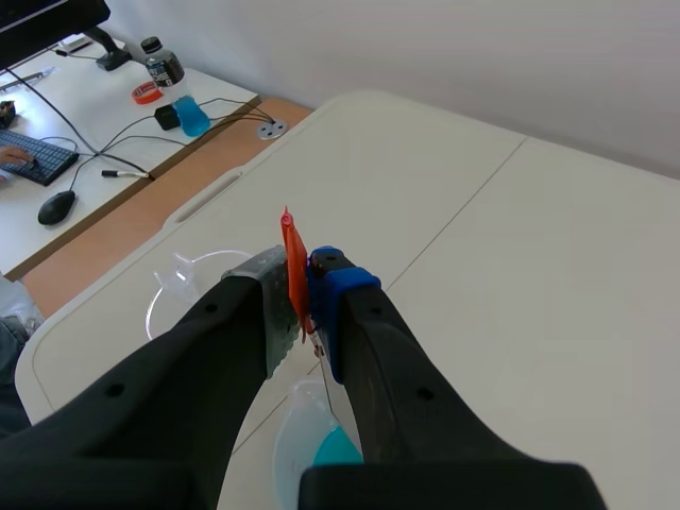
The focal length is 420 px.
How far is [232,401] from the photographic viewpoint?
0.090 m

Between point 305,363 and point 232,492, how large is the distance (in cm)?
10.9

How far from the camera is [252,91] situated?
108.6cm

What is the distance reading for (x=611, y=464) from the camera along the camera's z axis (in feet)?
0.879

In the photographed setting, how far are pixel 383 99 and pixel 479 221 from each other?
25.5 cm

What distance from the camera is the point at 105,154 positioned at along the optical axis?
40.78 inches

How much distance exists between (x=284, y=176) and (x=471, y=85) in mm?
345

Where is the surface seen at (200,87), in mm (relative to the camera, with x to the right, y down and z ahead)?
(-409, -464, 1159)

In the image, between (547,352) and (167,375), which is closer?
(167,375)

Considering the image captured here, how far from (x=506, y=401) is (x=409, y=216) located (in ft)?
0.669

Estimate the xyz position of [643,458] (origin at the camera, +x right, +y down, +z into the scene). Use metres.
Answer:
(0.194, 0.134, 0.267)

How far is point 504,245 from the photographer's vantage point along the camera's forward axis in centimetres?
38.9

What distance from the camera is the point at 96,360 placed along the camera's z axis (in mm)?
398

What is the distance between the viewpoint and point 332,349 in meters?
0.106

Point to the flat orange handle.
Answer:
(290, 266)

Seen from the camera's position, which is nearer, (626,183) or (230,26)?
(626,183)

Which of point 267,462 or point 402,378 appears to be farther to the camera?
point 267,462

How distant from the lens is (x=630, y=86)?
492 mm
